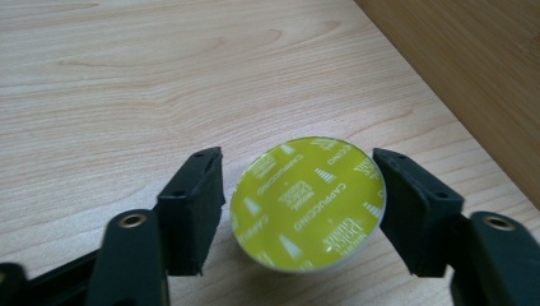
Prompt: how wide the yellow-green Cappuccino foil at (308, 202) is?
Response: 5 cm.

